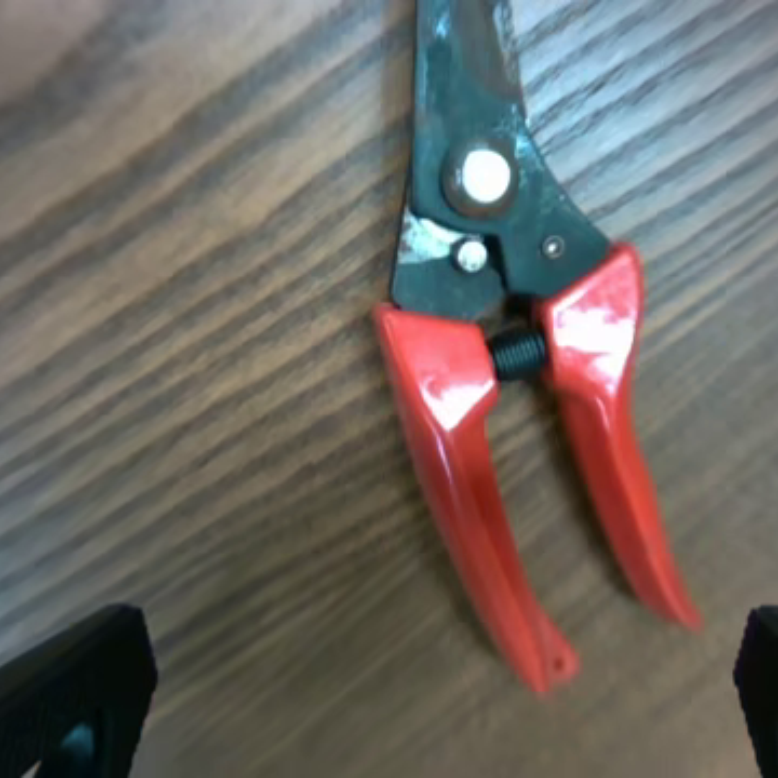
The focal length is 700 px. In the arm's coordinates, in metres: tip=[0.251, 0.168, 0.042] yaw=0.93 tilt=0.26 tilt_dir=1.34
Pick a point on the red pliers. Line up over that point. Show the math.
Red pliers: pixel (504, 247)
Going straight down, the gripper lands at: (379, 454)
Error right in the image ≈ 0.022 m
Error up in the image ≈ 0.045 m
Image right, in the arm's axes = (cos(yaw), sin(yaw)) = (cos(0.93), sin(0.93)) = (0.598, 0.802)
Image up, in the arm's axes = (-sin(yaw), cos(yaw)) = (-0.802, 0.598)
Move = error right × image right + error up × image up = 0.022 × (0.598, 0.802) + 0.045 × (-0.802, 0.598) = (-0.023, 0.045) m
Target = tip + move = (0.251, 0.168) + (-0.023, 0.045) = (0.228, 0.213) m
Length of the move = √((-0.023)² + 0.045²) = 0.051 m
Lined up before the move (within 0.02 m)? 0.051 ≥ 0.02, so no
